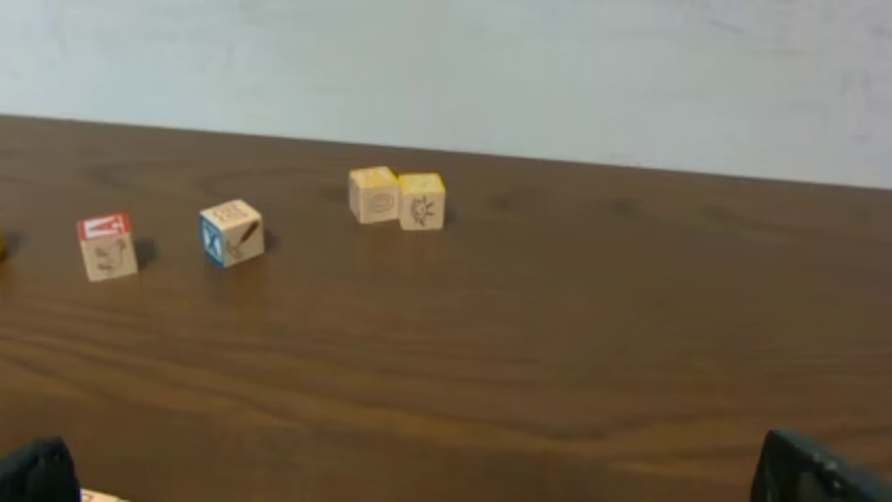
gripper opening for the block at <230, 222> ... 0.040 meters.
camera depth of the block at <230, 222> ... 0.432 meters.
